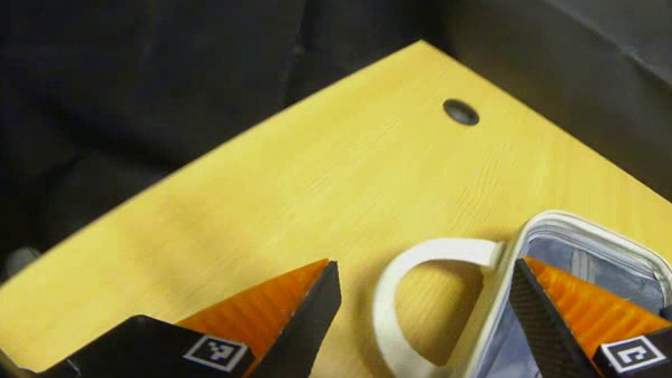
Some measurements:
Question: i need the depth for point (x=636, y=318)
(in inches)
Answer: 2.9 inches

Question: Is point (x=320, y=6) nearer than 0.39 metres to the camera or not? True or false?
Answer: False

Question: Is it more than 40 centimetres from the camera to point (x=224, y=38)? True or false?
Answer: True

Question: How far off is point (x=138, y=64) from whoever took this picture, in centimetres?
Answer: 49.7 centimetres

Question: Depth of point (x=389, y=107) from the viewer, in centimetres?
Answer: 38.0 centimetres

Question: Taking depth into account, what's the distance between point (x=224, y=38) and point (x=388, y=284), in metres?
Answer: 0.508 metres

